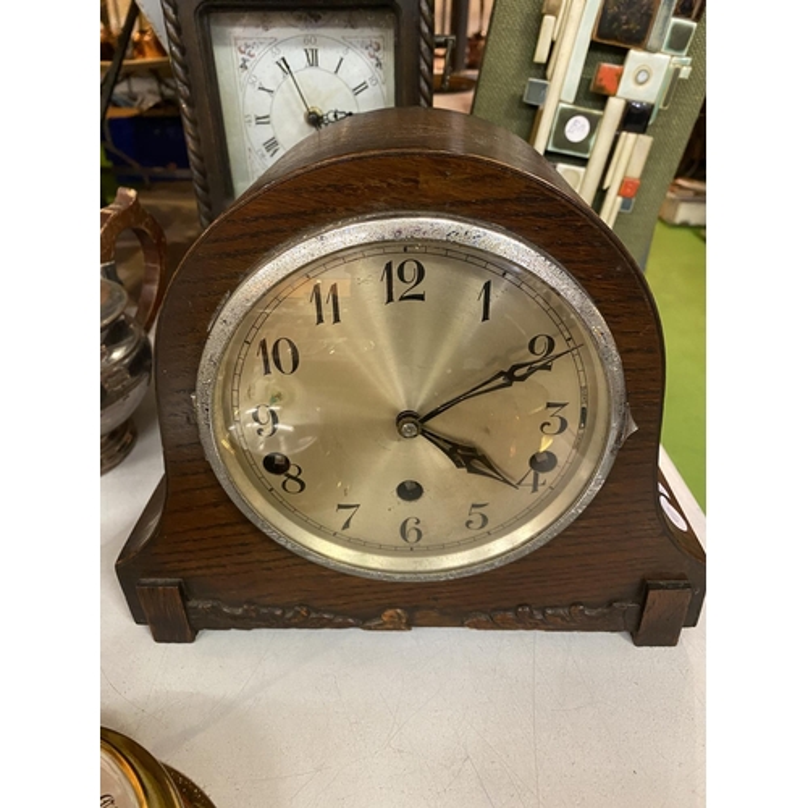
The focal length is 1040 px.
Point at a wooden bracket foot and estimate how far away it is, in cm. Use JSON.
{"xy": [663, 613], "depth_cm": 53.3}
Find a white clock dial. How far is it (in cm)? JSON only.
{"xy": [296, 79], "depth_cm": 66.8}
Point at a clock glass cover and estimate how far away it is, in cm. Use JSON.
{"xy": [411, 396], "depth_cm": 49.0}
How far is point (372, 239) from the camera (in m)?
0.452
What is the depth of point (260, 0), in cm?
61.7
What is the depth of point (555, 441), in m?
0.498
